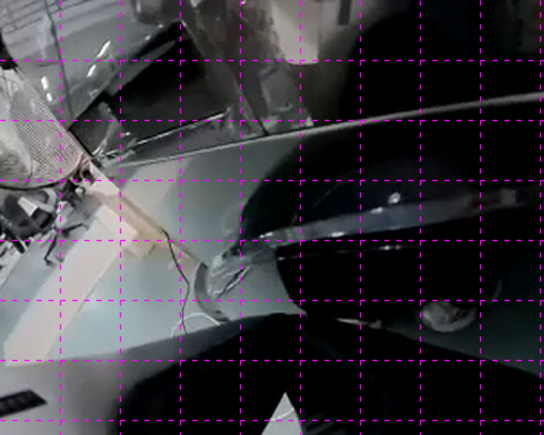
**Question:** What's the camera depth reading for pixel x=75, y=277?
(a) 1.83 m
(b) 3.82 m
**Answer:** a

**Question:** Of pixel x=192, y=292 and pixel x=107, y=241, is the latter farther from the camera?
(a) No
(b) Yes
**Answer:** b

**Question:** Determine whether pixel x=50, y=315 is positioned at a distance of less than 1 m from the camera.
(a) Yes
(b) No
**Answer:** b

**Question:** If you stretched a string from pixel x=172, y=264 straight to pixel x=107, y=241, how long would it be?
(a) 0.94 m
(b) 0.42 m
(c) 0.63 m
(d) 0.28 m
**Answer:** a

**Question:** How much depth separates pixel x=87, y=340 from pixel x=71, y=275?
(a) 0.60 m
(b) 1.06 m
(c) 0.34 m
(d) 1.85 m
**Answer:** a

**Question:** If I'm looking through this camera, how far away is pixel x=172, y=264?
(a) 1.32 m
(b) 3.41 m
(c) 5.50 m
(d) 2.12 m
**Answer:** a

